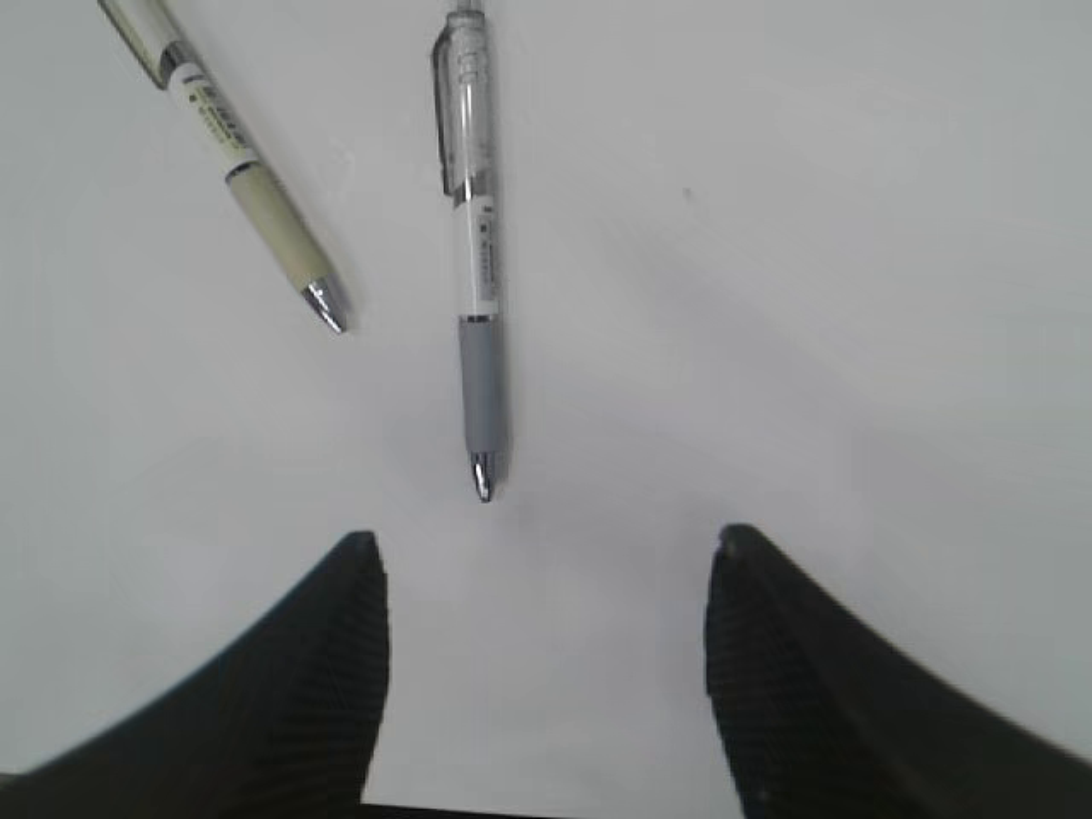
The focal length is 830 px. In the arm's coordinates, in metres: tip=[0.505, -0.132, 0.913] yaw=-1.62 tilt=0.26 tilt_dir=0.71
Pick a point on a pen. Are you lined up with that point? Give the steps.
Pen: at (309, 268)
Spot straight below the gripper: (613, 363)
Error right in the picture ≈ -0.089 m
Error up in the picture ≈ 0.026 m
Picture right, in the arm's axes = (cos(yaw), sin(yaw)) = (cos(-1.62), sin(-1.62)) = (-0.049, -0.999)
Picture up, in the arm's axes = (-sin(yaw), cos(yaw)) = (0.999, -0.049)
Move = error right × picture right + error up × picture up = -0.089 × (-0.049, -0.999) + 0.026 × (0.999, -0.049) = (0.030, 0.088) m
New position = tip + move = (0.505, -0.132) + (0.030, 0.088) = (0.535, -0.044) m
Length of the move = √(0.030² + 0.088²) = 0.093 m
Lined up (within 0.02 m)? 0.093 ≥ 0.02, so no
